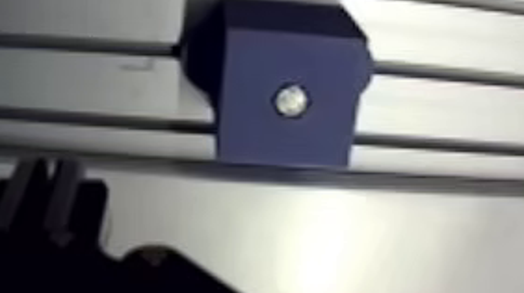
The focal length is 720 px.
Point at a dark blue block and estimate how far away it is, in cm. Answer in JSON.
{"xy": [268, 45], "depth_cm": 36.1}
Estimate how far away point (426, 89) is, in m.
0.442
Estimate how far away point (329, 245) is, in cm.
47.7
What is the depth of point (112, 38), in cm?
43.5
